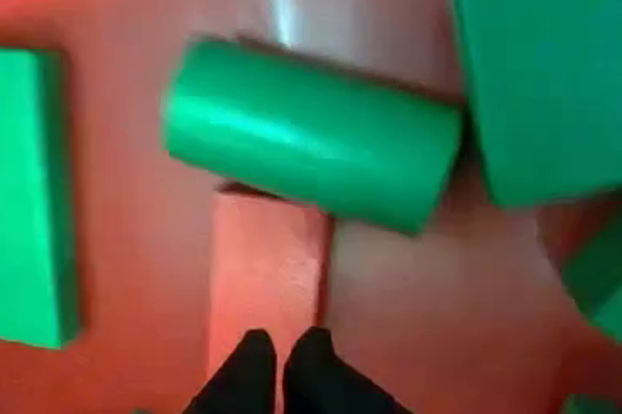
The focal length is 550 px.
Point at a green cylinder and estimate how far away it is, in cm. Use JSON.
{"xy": [316, 136], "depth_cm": 12.6}
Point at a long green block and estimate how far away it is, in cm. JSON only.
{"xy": [5, 95], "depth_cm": 15.4}
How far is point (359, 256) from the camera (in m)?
0.157
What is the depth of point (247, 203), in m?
0.149
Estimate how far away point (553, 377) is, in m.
0.153
